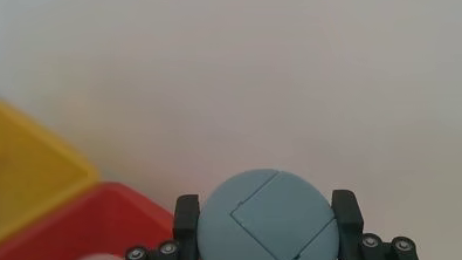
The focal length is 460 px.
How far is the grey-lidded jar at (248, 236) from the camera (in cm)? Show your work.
Real size ≈ 4.6 cm
Edges: (198, 238), (338, 234)
Apparent size = √((338 - 198)² + (238 - 234)²) = 140 px
Distance = focal length · real size / apparent size = 460 · 4.6 / 140 = 15.1 cm
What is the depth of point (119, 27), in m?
0.436
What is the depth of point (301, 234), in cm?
15.1
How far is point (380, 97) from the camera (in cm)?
30.7
